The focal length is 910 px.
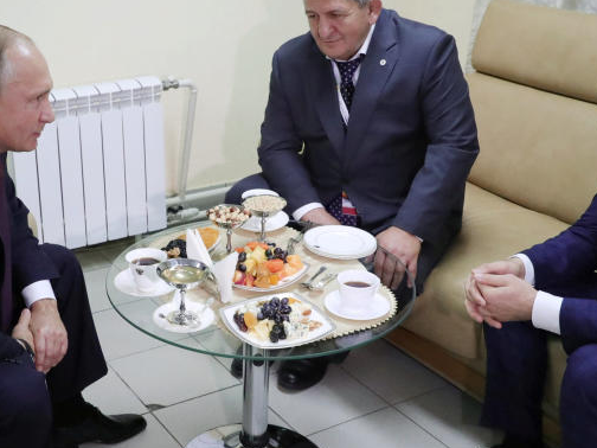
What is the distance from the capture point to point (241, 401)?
9.28 ft

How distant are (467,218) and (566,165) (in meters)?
0.37

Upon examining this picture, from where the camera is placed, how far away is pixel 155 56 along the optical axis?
11.7ft

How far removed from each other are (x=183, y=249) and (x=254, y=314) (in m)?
0.39

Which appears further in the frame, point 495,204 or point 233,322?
point 495,204

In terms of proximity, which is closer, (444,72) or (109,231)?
(444,72)

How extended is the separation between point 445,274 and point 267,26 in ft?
5.10

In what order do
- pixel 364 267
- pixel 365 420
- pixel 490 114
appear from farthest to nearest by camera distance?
pixel 490 114
pixel 365 420
pixel 364 267

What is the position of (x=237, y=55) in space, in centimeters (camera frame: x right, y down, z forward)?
(-25, -69, 377)

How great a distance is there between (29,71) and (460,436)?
160 cm

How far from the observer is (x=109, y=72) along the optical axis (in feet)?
11.4

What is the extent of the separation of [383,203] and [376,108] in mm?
304

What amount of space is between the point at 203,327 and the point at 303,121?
44.5 inches

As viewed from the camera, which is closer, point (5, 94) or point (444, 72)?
point (5, 94)

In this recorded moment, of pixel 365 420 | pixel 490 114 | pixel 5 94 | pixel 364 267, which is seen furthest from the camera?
pixel 490 114

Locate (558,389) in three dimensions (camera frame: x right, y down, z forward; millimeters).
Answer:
(680, 433, 2368)

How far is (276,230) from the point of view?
99.3 inches

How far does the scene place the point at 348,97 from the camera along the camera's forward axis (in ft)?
9.43

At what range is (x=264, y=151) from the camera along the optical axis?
3.03 m

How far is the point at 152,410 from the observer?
108 inches

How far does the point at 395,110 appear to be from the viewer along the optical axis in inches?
111

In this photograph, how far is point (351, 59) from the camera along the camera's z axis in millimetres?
2821

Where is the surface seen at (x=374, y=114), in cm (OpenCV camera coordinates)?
(24, -34, 283)
